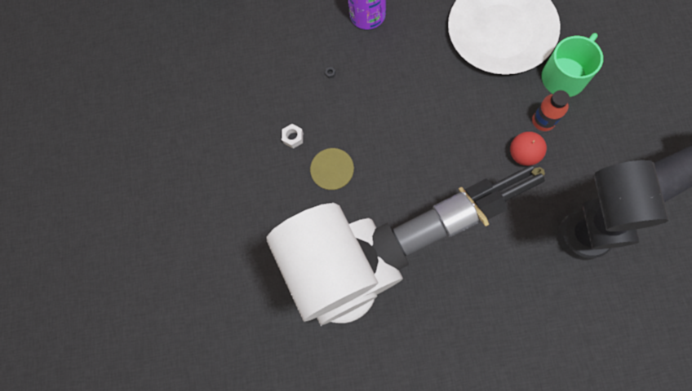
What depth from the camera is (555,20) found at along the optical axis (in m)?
1.02

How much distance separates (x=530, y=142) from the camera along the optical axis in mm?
921

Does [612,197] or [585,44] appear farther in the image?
[585,44]

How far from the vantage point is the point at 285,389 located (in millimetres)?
900

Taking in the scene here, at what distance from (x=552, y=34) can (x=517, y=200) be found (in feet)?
1.16

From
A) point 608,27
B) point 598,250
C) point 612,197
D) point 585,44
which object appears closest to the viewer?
point 612,197

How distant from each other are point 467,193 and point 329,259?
33.2cm

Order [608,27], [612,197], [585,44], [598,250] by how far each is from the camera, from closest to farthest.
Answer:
[612,197] < [598,250] < [585,44] < [608,27]

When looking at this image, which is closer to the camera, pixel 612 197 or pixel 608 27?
pixel 612 197

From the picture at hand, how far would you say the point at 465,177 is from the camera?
0.97 m

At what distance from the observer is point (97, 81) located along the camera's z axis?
43.14 inches

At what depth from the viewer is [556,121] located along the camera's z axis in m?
0.94

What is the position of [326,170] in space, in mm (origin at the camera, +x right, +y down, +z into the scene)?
(-40, -49, 997)

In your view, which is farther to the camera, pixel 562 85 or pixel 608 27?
pixel 608 27

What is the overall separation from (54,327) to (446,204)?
0.78 meters

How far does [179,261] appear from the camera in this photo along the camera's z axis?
97.7 centimetres

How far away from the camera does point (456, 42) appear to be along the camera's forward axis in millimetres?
1026

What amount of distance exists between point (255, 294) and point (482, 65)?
0.64m

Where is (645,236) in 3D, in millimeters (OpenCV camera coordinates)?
(550, 76, 919)

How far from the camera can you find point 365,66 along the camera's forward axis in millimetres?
1054

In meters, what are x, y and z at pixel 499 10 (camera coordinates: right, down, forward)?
(0.325, -0.390, 1.058)

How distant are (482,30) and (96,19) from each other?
859 mm

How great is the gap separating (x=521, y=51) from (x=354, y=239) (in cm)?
65.0
